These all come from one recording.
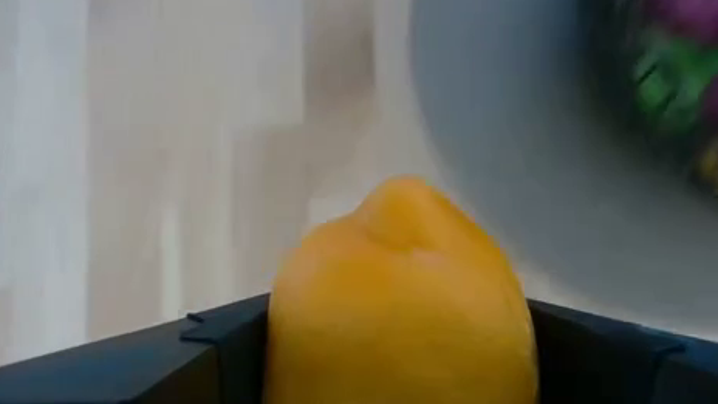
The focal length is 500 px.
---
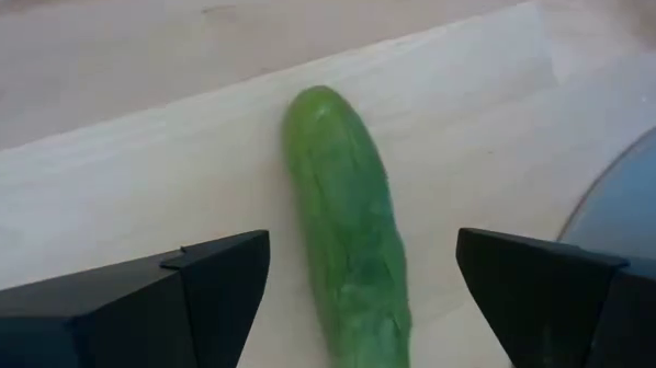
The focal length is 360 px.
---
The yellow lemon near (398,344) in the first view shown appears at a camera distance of eight centimetres.
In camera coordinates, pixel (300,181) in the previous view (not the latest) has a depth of thirty-two centimetres.
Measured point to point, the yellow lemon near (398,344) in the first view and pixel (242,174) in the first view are twenty-five centimetres apart.
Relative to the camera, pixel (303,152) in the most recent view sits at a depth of thirteen centimetres.
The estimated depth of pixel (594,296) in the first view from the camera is thirty centimetres.
